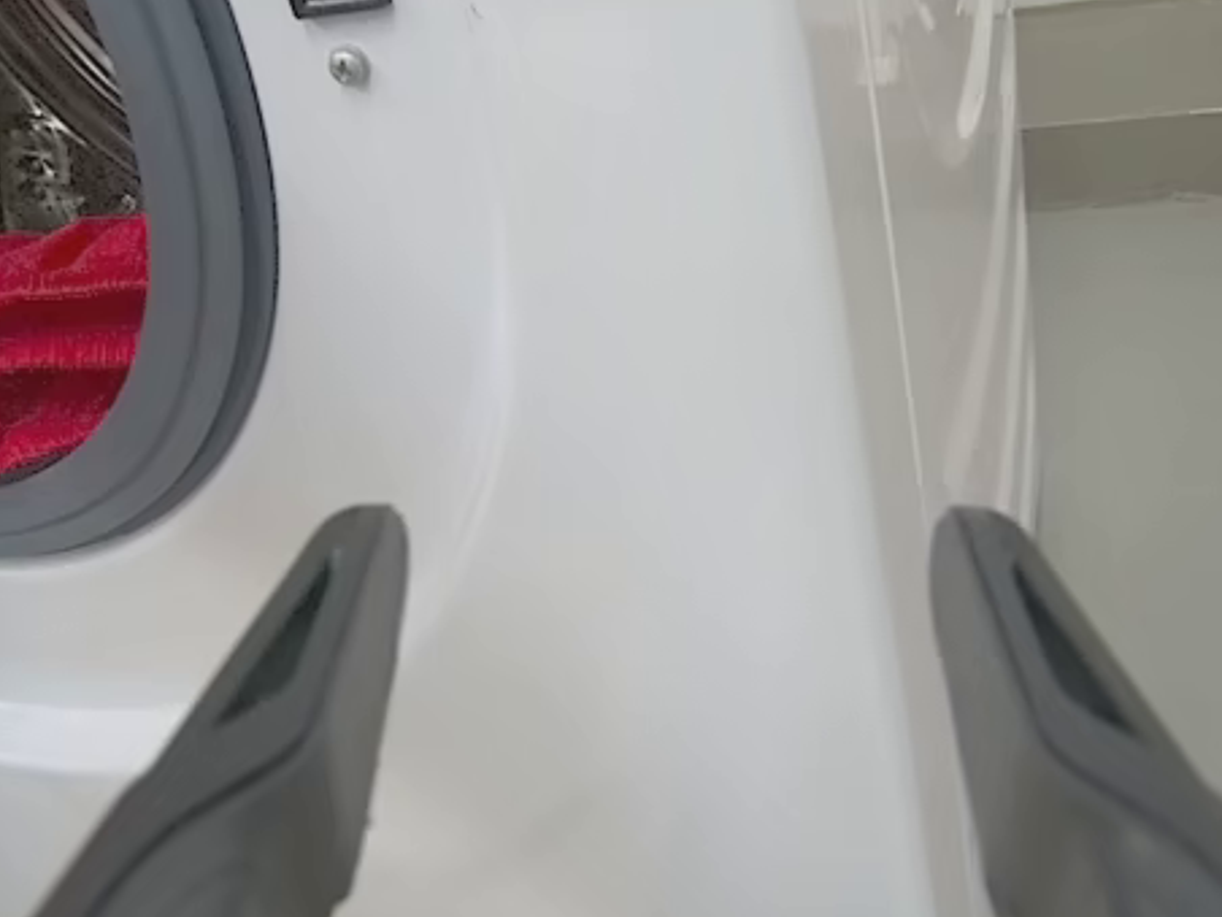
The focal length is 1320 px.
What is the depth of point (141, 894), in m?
0.067
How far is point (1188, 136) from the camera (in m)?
0.906
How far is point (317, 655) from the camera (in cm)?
8.5
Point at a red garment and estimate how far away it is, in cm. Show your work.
Location: (9, 355)
Opposite edges: (2, 237), (42, 461)
Size in the image = sqrt((42 - 2)^2 + (461 - 237)^2) = 228 px
Real size ≈ 6.9 cm
Depth = focal length * real size / size in the image = 1320 * 6.9 / 228 = 39.9 cm
